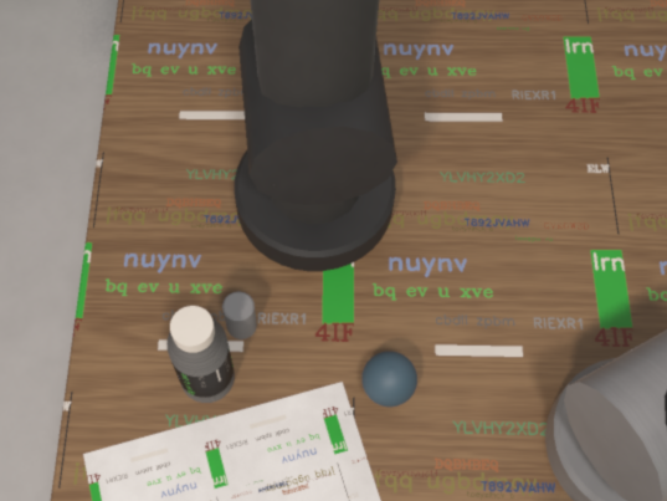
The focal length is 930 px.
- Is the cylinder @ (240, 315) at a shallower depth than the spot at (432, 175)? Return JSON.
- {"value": true}
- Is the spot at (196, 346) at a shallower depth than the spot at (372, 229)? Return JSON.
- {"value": true}
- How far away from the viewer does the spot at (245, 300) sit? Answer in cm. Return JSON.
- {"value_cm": 72.1}
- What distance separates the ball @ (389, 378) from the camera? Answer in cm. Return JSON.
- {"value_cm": 69.7}
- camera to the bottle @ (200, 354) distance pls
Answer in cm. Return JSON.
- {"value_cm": 64.8}
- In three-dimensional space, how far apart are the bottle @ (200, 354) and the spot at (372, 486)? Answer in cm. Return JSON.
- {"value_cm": 17.0}
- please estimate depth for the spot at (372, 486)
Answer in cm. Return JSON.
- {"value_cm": 70.2}
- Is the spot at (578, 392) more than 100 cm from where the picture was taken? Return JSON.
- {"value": false}
